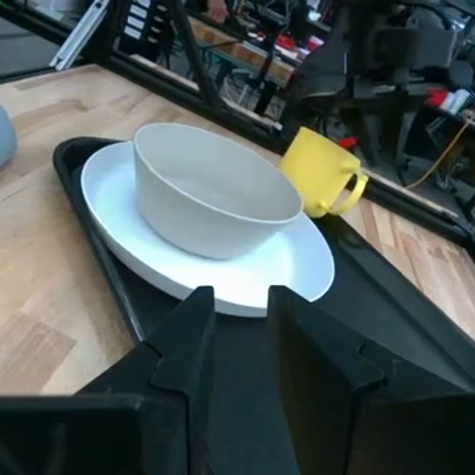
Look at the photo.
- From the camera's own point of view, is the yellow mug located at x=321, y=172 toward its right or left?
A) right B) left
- A
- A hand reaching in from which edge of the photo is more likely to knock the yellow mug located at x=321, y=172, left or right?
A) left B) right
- B
